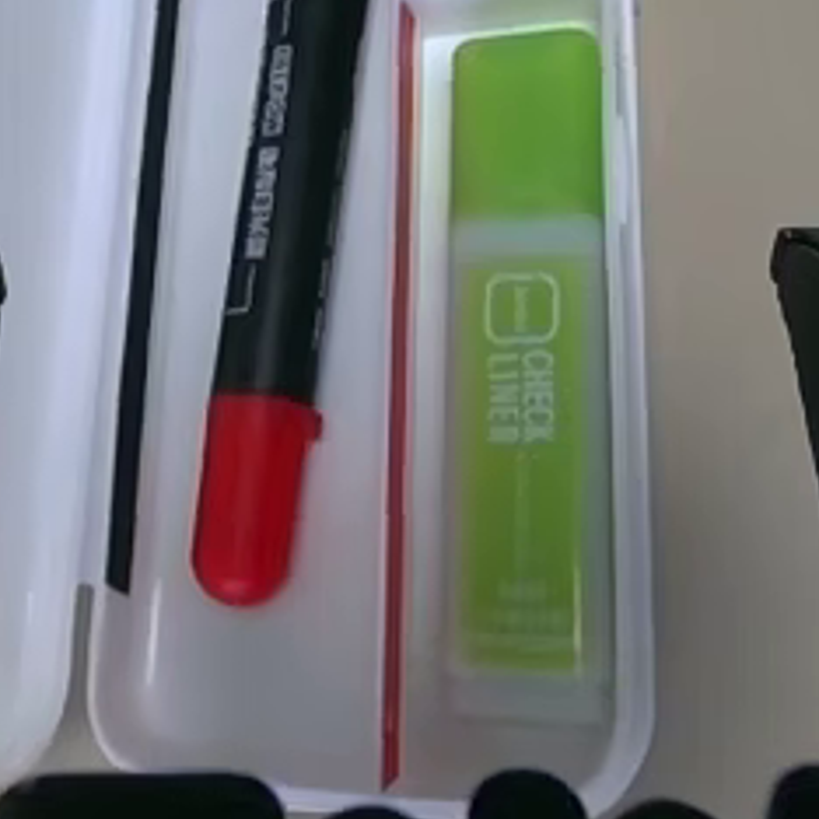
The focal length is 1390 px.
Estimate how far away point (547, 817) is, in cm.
6.5
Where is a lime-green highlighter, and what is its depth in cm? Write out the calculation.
Pixel: (523, 481)
Opposite edges: (528, 33), (528, 719)
Size in the image = 719 - 33 = 686 px
Physical size ≈ 11.8 cm
Distance = focal length * physical size / size in the image = 1390 * 11.8 / 686 = 23.9 cm
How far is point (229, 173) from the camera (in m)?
0.26
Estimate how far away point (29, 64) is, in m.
0.25
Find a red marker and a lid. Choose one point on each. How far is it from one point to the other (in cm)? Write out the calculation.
Red marker: pixel (260, 442), depth ≈ 23.3 cm
Lid: pixel (523, 92), depth ≈ 24.8 cm
Difference across the image ≈ 7.7 cm
Depth difference = 24.8 - 23.3 = 1.5 cm
Distance = sqrt(difference across the image^2 + depth difference^2) = sqrt(7.7^2 + 1.5^2) = 7.8 cm
